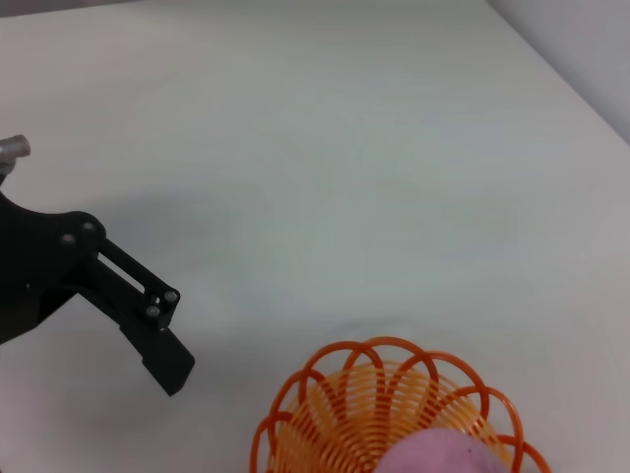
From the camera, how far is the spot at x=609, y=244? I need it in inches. 15.4 in
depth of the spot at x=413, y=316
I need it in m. 0.348 m
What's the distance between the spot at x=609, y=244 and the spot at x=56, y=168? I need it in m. 0.380 m
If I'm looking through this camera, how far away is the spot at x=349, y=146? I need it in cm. 45.2 cm
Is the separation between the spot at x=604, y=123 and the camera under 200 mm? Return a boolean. False
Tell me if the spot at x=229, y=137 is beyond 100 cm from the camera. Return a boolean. False
